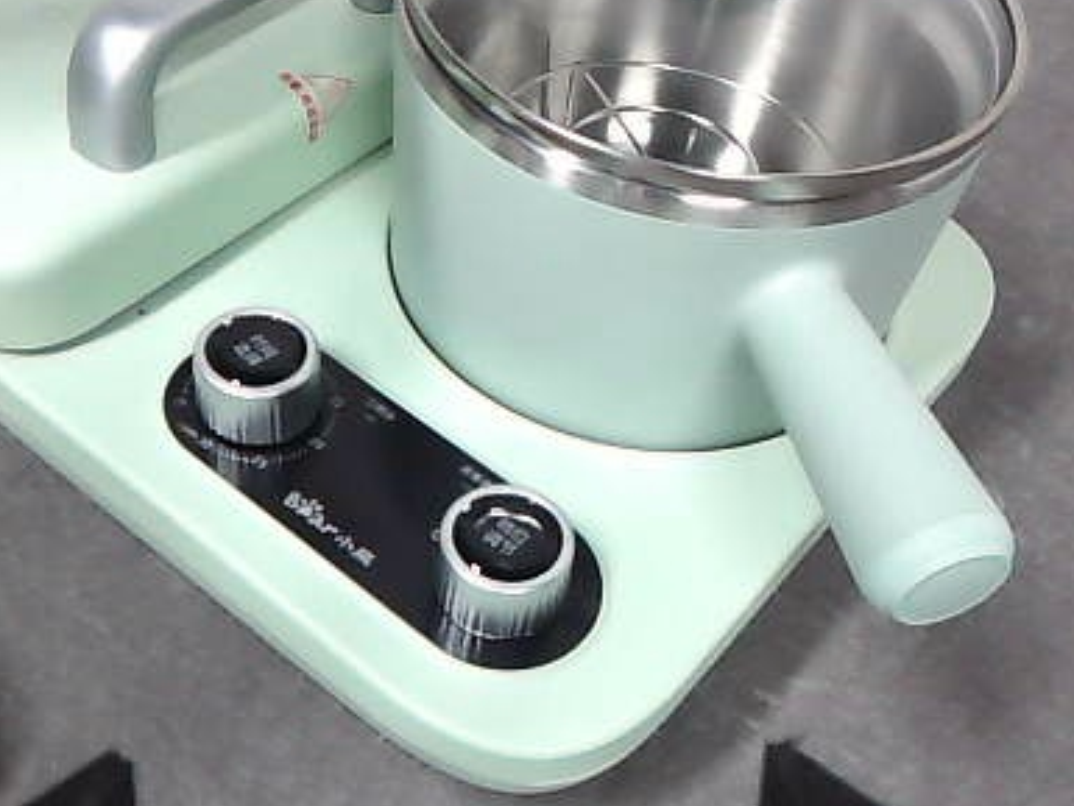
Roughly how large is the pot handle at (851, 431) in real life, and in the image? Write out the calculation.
Real size ≈ 8.6 cm
Opposite edges: (758, 291), (968, 606)
Size in pixels = √((968 - 758)² + (606 - 291)²) = 379 px
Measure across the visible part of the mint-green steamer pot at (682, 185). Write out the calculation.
Real size ≈ 14.1 cm
Opposite edges: (394, 214), (941, 226)
Size in pixels = √((941 - 394)² + (226 - 214)²) = 547 px
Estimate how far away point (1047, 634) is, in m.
0.385
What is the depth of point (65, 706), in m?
0.346
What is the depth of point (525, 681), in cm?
29.8
